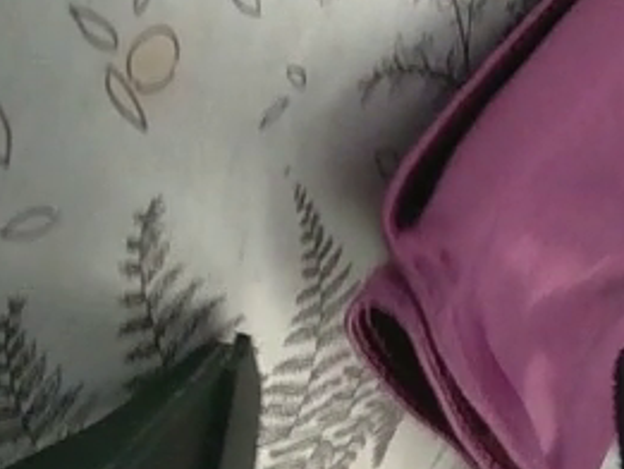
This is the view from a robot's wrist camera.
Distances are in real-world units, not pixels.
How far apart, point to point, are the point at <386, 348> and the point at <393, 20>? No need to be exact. 0.06 meters or so.
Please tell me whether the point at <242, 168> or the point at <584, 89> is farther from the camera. The farther one is the point at <584, 89>.
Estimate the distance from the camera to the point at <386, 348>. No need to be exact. Somewhere near 0.18 meters.
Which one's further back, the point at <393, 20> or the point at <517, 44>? The point at <517, 44>, it's more distant.
